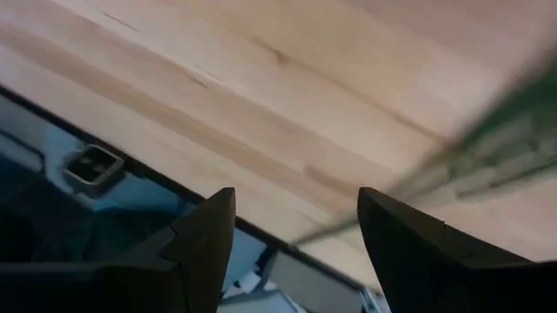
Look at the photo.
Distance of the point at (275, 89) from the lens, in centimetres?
around 21.9 centimetres
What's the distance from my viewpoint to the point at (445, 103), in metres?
around 0.179 metres
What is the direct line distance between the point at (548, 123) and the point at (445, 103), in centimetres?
around 5.0 centimetres
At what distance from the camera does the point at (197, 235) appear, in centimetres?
around 6.9 centimetres
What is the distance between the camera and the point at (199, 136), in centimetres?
around 27.9 centimetres
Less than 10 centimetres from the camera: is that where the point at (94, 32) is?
no
